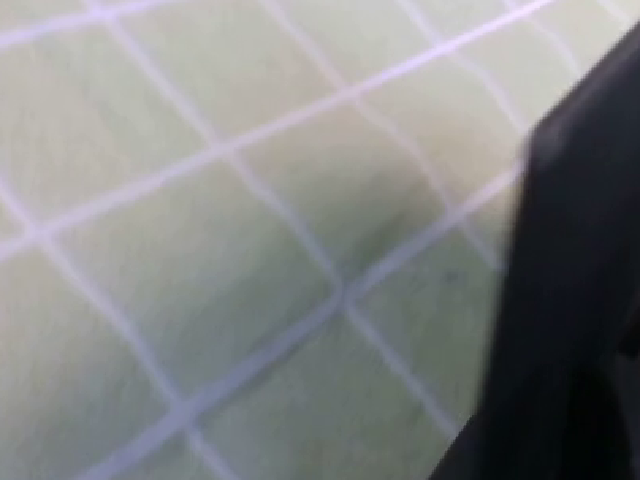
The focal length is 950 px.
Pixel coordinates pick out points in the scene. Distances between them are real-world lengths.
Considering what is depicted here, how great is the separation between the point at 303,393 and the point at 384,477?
20 millimetres

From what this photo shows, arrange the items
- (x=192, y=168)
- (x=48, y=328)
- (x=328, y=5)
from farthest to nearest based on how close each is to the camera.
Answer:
(x=328, y=5) → (x=192, y=168) → (x=48, y=328)

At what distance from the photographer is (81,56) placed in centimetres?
18.9

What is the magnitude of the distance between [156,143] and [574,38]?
0.558 feet

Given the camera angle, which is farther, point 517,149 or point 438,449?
point 517,149

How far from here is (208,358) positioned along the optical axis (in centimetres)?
16.3

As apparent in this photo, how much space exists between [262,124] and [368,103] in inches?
1.39

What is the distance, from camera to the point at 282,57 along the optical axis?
0.731 feet

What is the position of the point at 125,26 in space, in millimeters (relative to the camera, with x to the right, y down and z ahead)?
(-41, -45, 201)

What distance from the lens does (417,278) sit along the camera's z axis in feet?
0.671

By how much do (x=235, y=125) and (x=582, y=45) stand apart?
0.494 feet

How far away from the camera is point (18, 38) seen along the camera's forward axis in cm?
18.3

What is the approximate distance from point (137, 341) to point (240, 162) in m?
0.051

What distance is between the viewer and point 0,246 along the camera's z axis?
155 mm

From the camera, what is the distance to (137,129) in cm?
18.5

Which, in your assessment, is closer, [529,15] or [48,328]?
[48,328]

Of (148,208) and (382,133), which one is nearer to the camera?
(148,208)

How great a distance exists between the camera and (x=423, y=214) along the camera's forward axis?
0.217 m

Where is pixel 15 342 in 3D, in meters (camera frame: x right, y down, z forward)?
(-0.047, 0.016, 0.146)

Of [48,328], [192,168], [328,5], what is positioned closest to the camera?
[48,328]

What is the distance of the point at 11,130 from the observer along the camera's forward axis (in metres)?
0.170

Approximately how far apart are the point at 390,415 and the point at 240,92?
7.7cm

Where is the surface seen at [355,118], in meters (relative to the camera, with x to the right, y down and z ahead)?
(0.008, -0.029, 0.224)
